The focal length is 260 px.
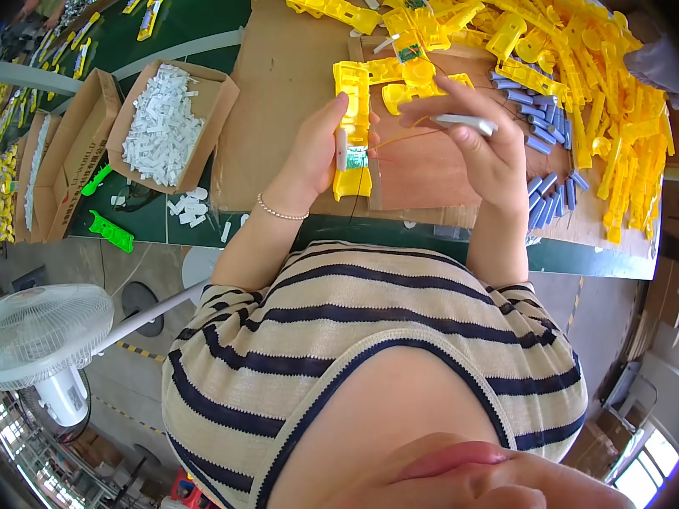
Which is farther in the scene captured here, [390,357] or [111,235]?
[111,235]

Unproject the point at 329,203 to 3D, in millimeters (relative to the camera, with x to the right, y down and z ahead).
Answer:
(-16, -81, 413)

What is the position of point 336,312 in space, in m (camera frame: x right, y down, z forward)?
(-0.003, 0.049, 0.219)

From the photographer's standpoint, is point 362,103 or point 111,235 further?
point 111,235

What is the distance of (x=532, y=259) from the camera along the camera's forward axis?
42.1cm

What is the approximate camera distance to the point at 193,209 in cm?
41.5

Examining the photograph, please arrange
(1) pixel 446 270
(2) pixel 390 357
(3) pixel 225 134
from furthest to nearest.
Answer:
(3) pixel 225 134
(1) pixel 446 270
(2) pixel 390 357

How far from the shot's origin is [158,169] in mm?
355

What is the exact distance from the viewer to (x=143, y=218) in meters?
0.420

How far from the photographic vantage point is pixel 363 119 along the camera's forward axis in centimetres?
28.0

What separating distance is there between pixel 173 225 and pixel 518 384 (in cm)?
56.3

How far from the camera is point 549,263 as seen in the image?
0.433 metres

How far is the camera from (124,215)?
419mm

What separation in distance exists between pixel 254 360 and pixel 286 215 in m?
0.165

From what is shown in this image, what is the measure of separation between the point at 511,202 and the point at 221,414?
29.5 centimetres

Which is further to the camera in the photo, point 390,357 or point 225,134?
point 225,134

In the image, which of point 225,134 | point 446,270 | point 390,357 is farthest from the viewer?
point 225,134

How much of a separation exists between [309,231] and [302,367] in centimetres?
27.4

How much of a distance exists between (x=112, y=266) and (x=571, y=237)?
1.926 m

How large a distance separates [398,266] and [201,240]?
1.179 ft

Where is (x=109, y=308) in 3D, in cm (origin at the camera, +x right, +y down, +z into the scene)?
(-39.0, 9.2, 30.5)

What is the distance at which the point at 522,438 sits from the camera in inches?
4.99

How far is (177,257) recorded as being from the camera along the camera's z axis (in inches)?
45.54
